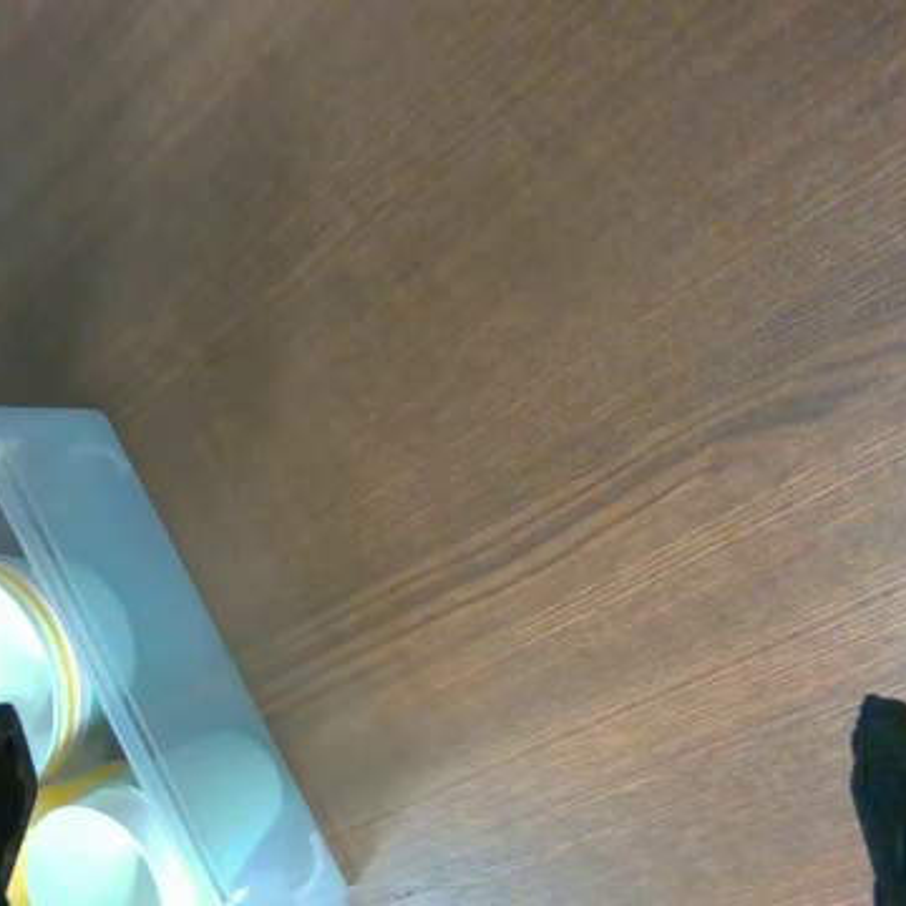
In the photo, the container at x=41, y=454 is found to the left of the gripper.
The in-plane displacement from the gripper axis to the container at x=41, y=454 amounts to 18.1 cm left and 9.0 cm down.
